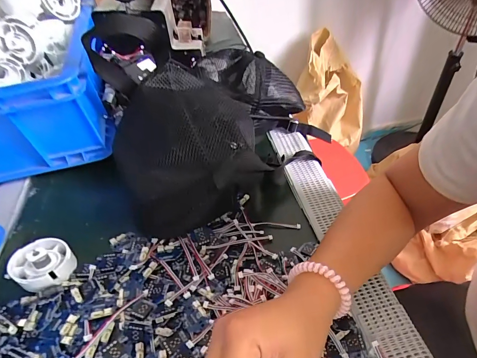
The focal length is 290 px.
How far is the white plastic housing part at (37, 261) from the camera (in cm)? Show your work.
Edges: (6, 265), (77, 264)
Actual size ≈ 7.5 cm
Size in the image = √((77 - 6)² + (265 - 264)²) = 71 px
Distance from the camera = focal length · actual size / size in the image = 290 · 7.5 / 71 = 30.6 cm
